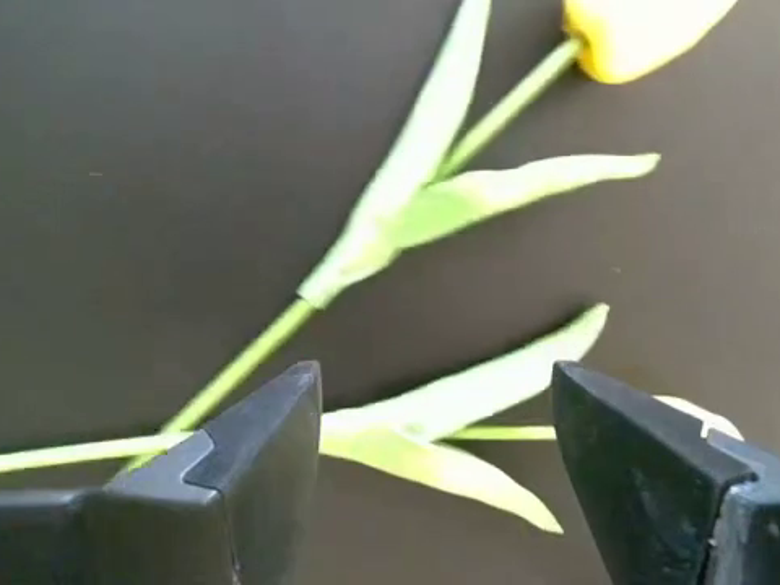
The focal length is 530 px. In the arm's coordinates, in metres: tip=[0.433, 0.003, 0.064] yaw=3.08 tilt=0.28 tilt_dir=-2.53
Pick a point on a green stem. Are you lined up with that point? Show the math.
Green stem: pixel (122, 447)
Where the gripper would land: (383, 310)
Error right in the image ≈ -0.083 m
Error up in the image ≈ -0.038 m
Image right, in the arm's axes = (cos(yaw), sin(yaw)) = (cos(3.08), sin(3.08)) = (-0.998, 0.062)
Image up, in the arm's axes = (-sin(yaw), cos(yaw)) = (-0.062, -0.998)
Move = error right × image right + error up × image up = -0.083 × (-0.998, 0.062) + (-0.038) × (-0.062, -0.998) = (0.085, 0.033) m
Goal = tip + move = (0.433, 0.003) + (0.085, 0.033) = (0.518, 0.036) m
Length of the move = √(0.085² + 0.033²) = 0.091 m
Lined up (within 0.02 m)? 0.091 ≥ 0.02, so no
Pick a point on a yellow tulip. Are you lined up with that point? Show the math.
Yellow tulip: pixel (636, 33)
Where the gripper would land: (383, 310)
Error right in the image ≈ 0.067 m
Error up in the image ≈ 0.083 m
Image right, in the arm's axes = (cos(yaw), sin(yaw)) = (cos(3.08), sin(3.08)) = (-0.998, 0.062)
Image up, in the arm's axes = (-sin(yaw), cos(yaw)) = (-0.062, -0.998)
Move = error right × image right + error up × image up = 0.067 × (-0.998, 0.062) + 0.083 × (-0.062, -0.998) = (-0.072, -0.079) m
Goal = tip + move = (0.433, 0.003) + (-0.072, -0.079) = (0.361, -0.076) m
Length of the move = √((-0.072)² + (-0.079)²) = 0.107 m
Lined up (within 0.02 m)? 0.107 ≥ 0.02, so no
